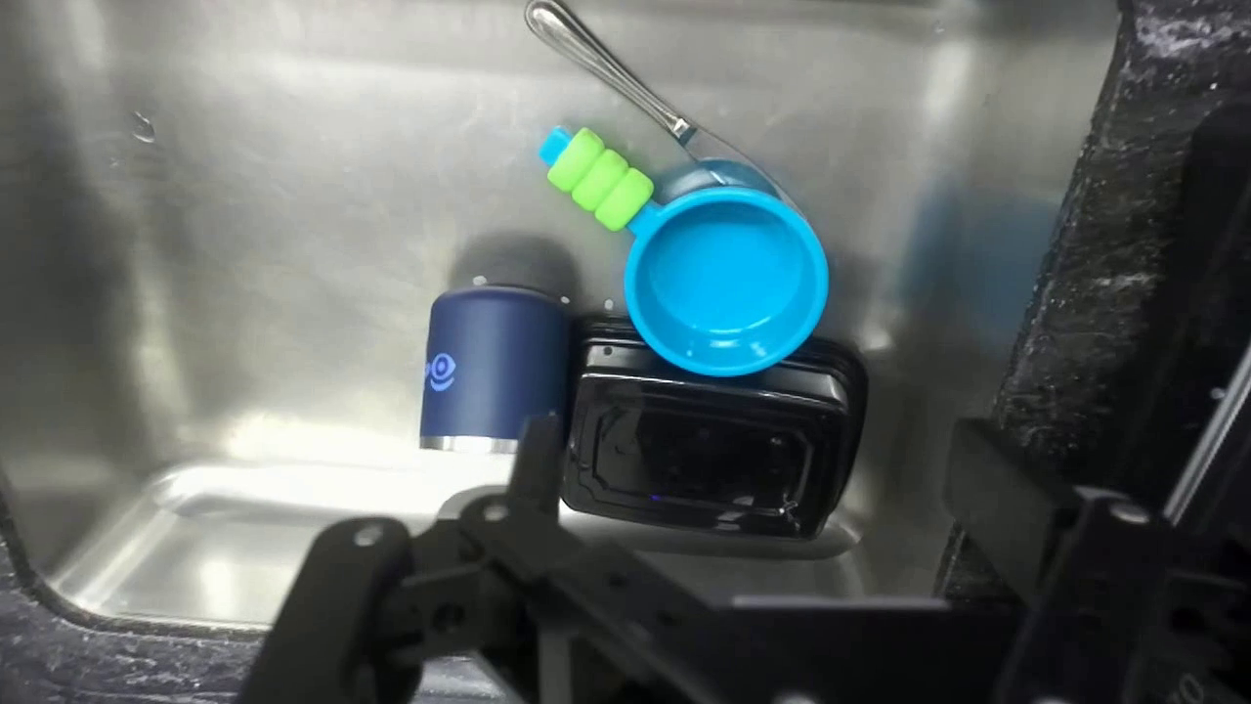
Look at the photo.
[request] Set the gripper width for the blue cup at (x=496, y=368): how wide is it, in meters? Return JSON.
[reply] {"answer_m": 0.087}
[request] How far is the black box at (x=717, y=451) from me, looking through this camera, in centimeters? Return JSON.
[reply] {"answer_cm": 46.3}
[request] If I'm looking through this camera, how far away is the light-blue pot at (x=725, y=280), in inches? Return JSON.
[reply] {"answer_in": 18.4}
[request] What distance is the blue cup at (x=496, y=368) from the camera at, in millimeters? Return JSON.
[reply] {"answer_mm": 414}
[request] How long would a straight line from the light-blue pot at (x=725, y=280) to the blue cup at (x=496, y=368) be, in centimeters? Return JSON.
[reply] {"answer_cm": 16.0}
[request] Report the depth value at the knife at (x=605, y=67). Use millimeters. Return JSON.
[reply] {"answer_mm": 406}
